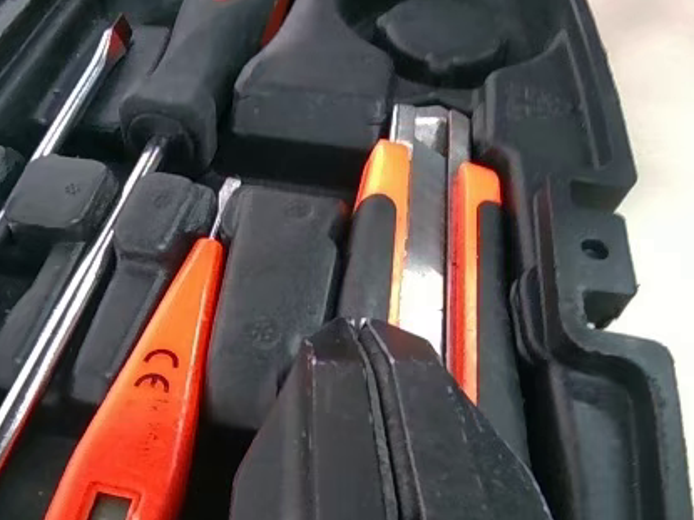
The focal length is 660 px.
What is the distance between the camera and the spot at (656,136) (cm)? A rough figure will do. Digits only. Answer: 18
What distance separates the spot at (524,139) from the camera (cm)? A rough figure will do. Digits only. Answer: 14
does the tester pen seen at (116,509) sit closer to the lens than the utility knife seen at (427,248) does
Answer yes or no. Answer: Yes
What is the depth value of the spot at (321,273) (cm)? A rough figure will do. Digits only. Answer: 12
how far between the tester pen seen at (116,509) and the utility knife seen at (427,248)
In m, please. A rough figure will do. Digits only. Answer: 0.07
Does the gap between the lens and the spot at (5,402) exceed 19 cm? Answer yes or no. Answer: No
